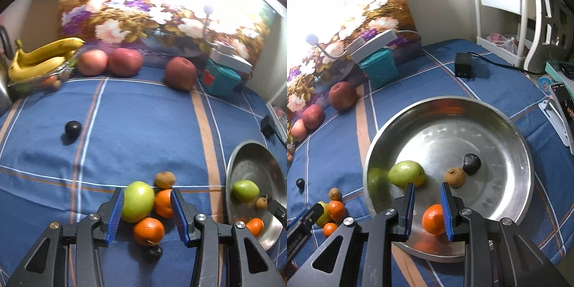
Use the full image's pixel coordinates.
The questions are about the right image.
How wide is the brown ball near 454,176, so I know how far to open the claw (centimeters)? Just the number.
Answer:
2.9
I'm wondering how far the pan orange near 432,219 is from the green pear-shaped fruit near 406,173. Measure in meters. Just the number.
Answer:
0.064
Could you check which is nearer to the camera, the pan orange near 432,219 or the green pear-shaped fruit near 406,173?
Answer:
pan orange
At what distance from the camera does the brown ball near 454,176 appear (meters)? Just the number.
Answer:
0.163
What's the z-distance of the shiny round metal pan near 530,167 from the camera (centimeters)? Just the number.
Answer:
13.6
